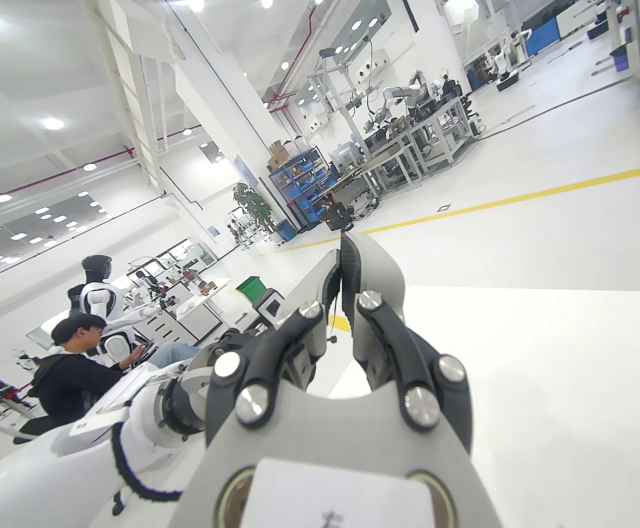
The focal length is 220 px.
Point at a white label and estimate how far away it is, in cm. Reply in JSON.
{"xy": [290, 494], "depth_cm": 4.5}
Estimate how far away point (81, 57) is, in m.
3.54
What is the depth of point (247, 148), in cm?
417.8
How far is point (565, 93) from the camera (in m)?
3.08
